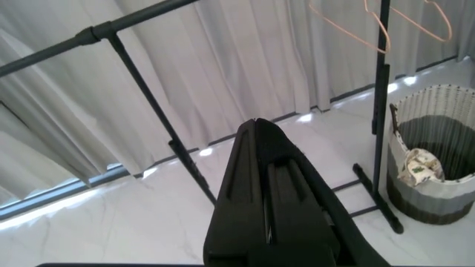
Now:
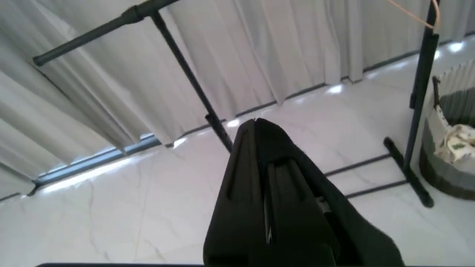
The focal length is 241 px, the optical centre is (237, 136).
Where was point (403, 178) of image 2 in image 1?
[373, 204]
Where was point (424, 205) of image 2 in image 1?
[394, 231]
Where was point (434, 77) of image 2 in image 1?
[391, 105]
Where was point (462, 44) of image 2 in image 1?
[414, 78]
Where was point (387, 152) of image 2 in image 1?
[356, 178]
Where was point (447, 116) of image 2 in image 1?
[407, 142]
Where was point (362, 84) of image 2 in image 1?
[330, 113]
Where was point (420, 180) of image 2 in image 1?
[389, 206]
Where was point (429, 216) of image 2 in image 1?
[400, 242]
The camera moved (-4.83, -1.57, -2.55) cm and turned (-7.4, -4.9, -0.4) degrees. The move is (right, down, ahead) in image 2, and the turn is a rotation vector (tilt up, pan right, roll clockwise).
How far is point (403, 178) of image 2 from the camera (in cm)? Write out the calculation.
In image 1: (373, 204)
Lens distortion: small
Corrected for the turn = (373, 204) rotated by (7.4, 4.9, 0.4) degrees = (397, 175)
Shift in x = 397 − 403 = -6 px, too small to triangulate
Depth by eye ≈ 117.7 cm
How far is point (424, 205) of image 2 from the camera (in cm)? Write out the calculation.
In image 1: (394, 231)
Lens distortion: small
Corrected for the turn = (394, 231) rotated by (7.4, 4.9, 0.4) degrees = (417, 202)
Shift in x = 417 − 424 = -7 px, too small to triangulate
Depth by eye ≈ 107.2 cm
